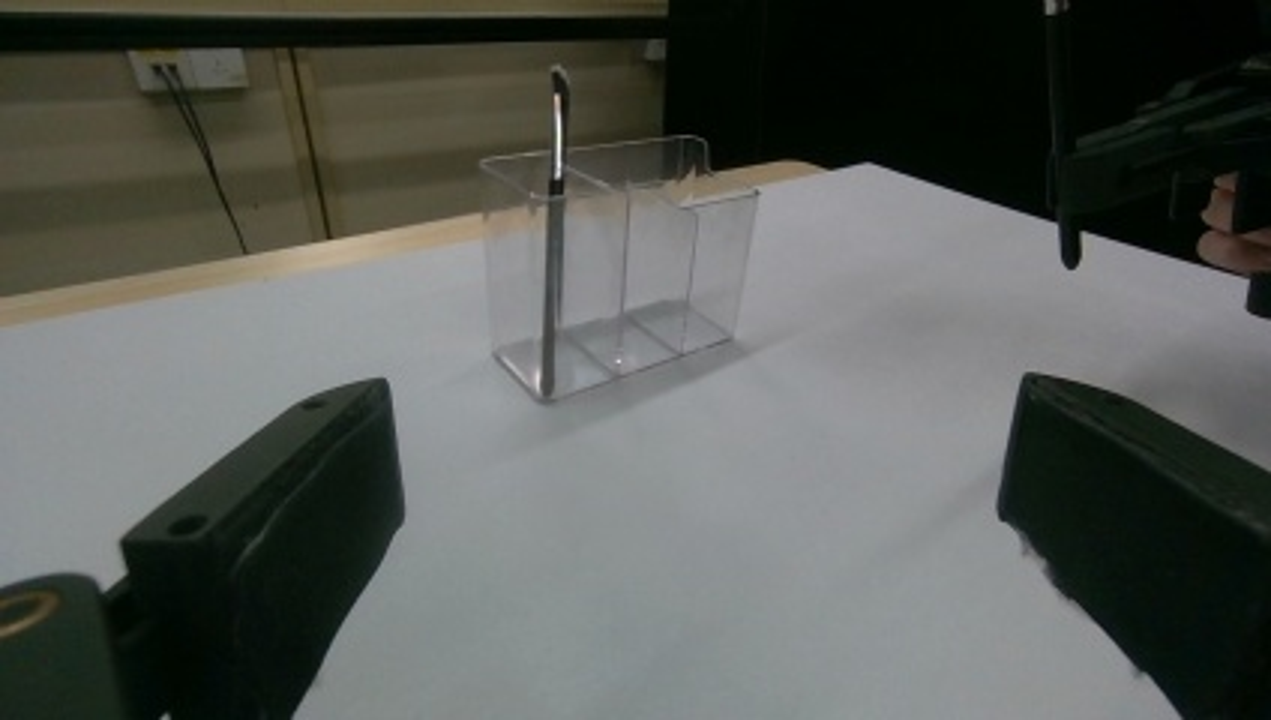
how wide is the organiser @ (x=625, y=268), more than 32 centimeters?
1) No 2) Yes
1
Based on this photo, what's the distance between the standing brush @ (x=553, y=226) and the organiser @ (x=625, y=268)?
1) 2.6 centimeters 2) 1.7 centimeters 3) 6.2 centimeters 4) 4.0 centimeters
4
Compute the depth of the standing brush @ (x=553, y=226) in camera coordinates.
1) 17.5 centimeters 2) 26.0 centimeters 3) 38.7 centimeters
2
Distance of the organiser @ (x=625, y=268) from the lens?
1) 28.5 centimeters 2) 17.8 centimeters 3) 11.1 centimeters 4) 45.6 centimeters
1
